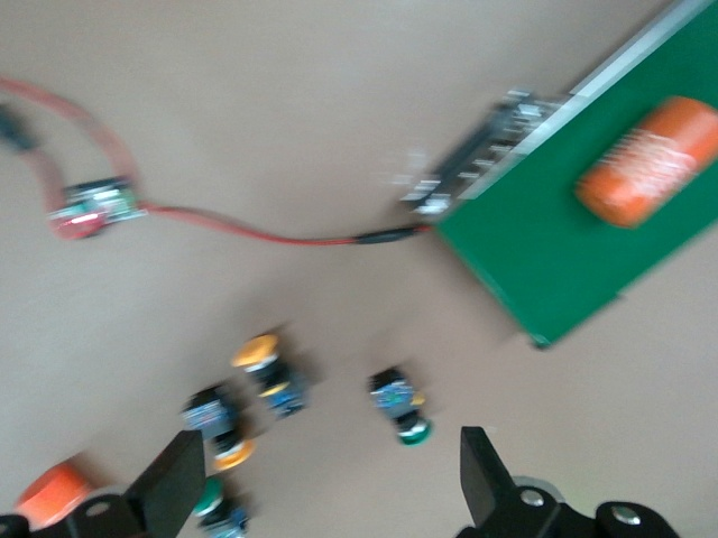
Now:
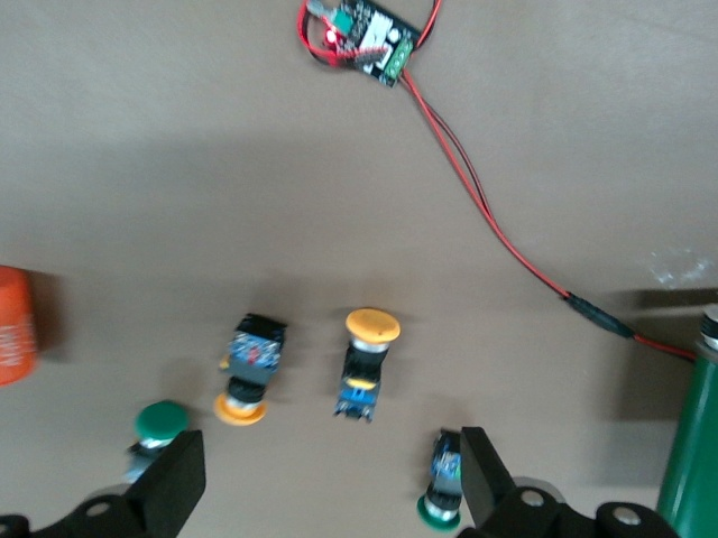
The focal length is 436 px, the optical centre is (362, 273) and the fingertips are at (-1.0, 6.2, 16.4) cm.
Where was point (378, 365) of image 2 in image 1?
[281, 369]
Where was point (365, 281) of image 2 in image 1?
[234, 327]
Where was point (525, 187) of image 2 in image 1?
[264, 203]
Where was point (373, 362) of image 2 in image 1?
[273, 371]
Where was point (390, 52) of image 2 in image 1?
[117, 201]
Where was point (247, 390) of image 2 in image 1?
[226, 440]
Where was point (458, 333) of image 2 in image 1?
[317, 313]
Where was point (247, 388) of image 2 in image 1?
[225, 439]
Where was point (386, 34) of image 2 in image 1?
[106, 195]
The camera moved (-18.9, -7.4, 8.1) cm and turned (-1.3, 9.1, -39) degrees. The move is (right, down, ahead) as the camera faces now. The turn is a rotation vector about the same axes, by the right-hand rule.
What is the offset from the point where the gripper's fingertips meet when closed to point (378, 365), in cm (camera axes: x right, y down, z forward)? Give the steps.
In image 1: (281, 369)
Lens distortion: small
With the camera's turn undone = (281, 369) rotated by (1.3, -9.1, 39) degrees = (170, 265)
Parallax in x = 170 - 378 = -208 px
Pixels from centre = 170 - 362 = -192 px
Depth = (focal length × move right - pixels from centre × move ahead) / parallax = (436 × (-18.9) - (-192) × 8.1) / (-208) = (-8240.4 - (-1555.2)) / (-208) = -6685.2 / (-208) = 32.1 cm
Right of the camera = (x - centre x) × depth / focal length = (378 - 362) × 32.1 / 436 = 1.2 cm
Down from the camera = (y - centre y) × depth / focal length = (365 - 273) × 32.1 / 436 = 6.8 cm
Offset = (right, down, depth) - fingertips = (1.2, 6.8, 32.1) - (-1.0, 6.2, 16.4) = (2.2, 0.6, 15.7) cm
Between the fingers? no
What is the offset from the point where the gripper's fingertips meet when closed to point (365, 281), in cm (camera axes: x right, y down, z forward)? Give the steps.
In image 1: (234, 327)
Lens distortion: small
With the camera's turn undone = (234, 327) rotated by (1.3, -9.1, 39) degrees = (157, 199)
Parallax in x = 157 - 365 = -208 px
Pixels from centre = 157 - 362 = -205 px
Depth = (focal length × move right - pixels from centre × move ahead) / parallax = (436 × (-18.9) - (-205) × 8.1) / (-208) = (-8240.4 - (-1660.5)) / (-208) = -6579.9 / (-208) = 31.6 cm
Right of the camera = (x - centre x) × depth / focal length = (365 - 362) × 31.6 / 436 = 0.2 cm
Down from the camera = (y - centre y) × depth / focal length = (281 - 273) × 31.6 / 436 = 0.6 cm
Offset = (right, down, depth) - fingertips = (0.2, 0.6, 31.6) - (-1.0, 6.2, 16.4) = (1.2, -5.6, 15.2) cm
Between the fingers? no
